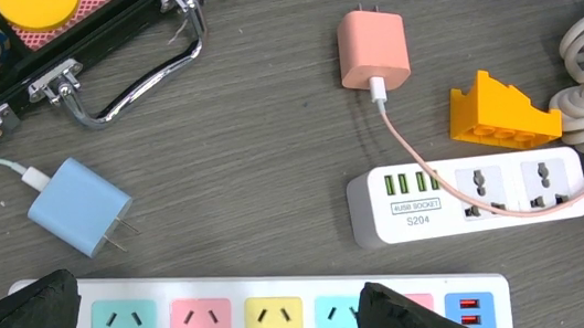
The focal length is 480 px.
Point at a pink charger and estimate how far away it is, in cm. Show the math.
Location: (371, 49)
Edges: (338, 50), (407, 50)
Apparent span = 407 - 338 = 69 px
True span: about 4.5 cm
Distance from the camera = focal length * true span / apparent span = 480 * 4.5 / 69 = 31.3 cm
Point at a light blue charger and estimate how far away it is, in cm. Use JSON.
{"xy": [78, 207], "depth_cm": 26.6}
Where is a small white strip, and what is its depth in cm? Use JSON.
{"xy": [473, 196], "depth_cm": 30.5}
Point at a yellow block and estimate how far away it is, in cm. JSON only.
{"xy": [498, 113], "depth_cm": 31.5}
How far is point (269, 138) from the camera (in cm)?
31.9
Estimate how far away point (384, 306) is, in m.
0.126
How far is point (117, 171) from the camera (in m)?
0.299
